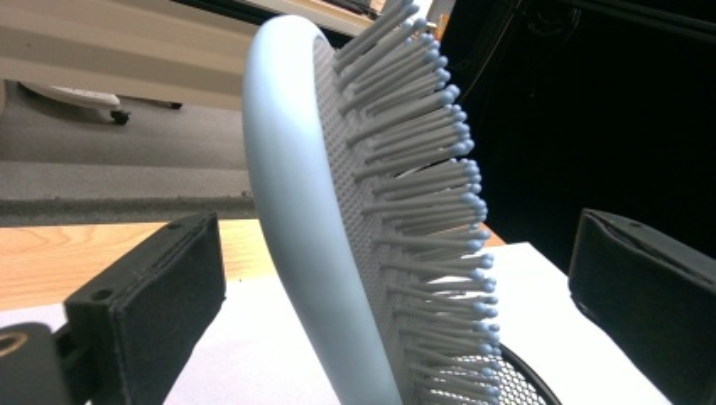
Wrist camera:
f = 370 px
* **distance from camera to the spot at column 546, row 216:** 1.2 meters.
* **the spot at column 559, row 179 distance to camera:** 1.2 meters.
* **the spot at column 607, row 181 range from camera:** 1.1 meters.
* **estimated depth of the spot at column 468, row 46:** 1.2 meters.
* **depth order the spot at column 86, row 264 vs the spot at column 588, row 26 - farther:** The spot at column 588, row 26.
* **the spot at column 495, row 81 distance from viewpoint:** 1.3 meters.
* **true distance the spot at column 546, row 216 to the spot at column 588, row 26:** 0.6 meters.
